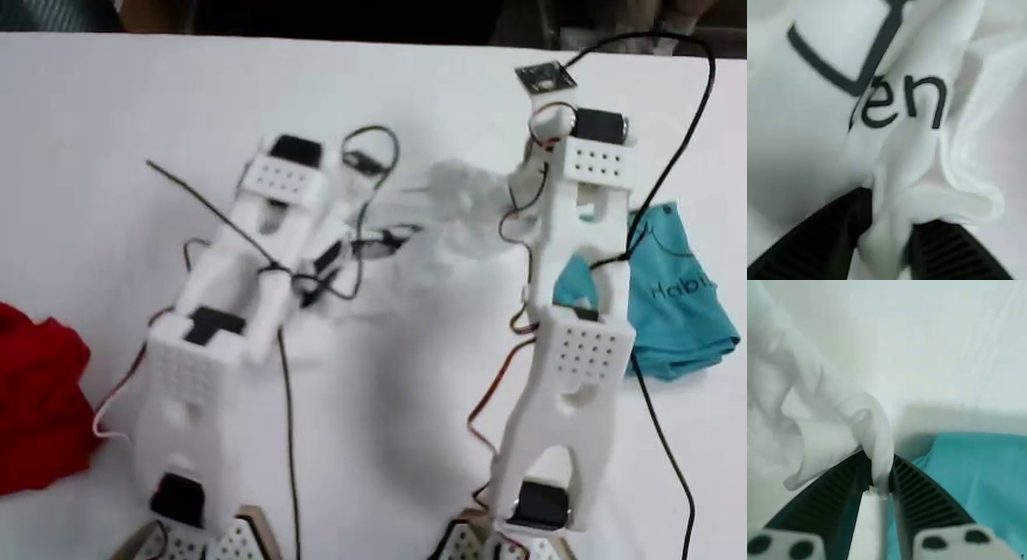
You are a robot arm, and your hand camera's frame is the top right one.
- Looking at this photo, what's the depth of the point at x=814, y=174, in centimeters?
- 16.2 centimeters
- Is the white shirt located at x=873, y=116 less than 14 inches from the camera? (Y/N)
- Y
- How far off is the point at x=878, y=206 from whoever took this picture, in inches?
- 5.8 inches
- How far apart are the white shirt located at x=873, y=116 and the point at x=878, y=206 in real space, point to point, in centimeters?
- 3.7 centimeters
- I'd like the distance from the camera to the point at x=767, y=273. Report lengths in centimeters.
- 9.9 centimeters
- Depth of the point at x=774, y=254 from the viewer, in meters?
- 0.106 meters
